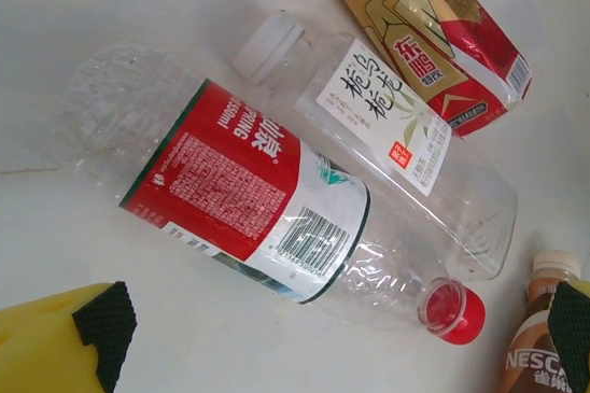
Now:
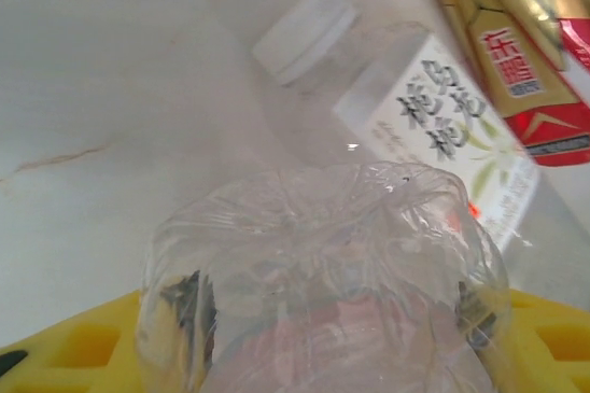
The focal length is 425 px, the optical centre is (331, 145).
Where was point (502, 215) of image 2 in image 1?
[430, 157]
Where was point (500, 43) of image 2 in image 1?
[407, 47]
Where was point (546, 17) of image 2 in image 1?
[433, 22]
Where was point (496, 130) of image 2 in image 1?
[414, 100]
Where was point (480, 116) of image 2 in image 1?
[401, 90]
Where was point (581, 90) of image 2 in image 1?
[468, 69]
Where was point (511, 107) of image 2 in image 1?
[427, 93]
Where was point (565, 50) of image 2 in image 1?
[451, 42]
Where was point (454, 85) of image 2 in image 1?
[379, 70]
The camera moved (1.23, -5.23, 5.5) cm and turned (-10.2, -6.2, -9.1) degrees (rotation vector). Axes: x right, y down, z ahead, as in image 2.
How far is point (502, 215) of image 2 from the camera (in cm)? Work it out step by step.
Same point in image 1: (430, 157)
Lens distortion: small
Without the rotation = (430, 157) rotated by (10.2, 6.2, 9.1) degrees = (484, 100)
Parallax in y = 100 - 215 = -115 px
Pixels from centre = 100 - 145 = -45 px
Depth = (focal length * move down - pixels from centre * move ahead) / parallax = (425 * (-5.23) - (-45) * 5.5) / (-115) = (-2222.75 - (-247.5)) / (-115) = -1975.25 / (-115) = 17.2 cm
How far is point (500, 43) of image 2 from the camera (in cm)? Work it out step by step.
Same point in image 1: (407, 47)
Lens distortion: small
Without the rotation = (407, 47) rotated by (10.2, 6.2, 9.1) degrees = (484, -22)
Parallax in y = -22 - 43 = -65 px
Pixels from centre = -22 - 145 = -167 px
Depth = (focal length * move down - pixels from centre * move ahead) / parallax = (425 * (-5.23) - (-167) * 5.5) / (-65) = (-2222.75 - (-918.5)) / (-65) = -1304.25 / (-65) = 20.1 cm
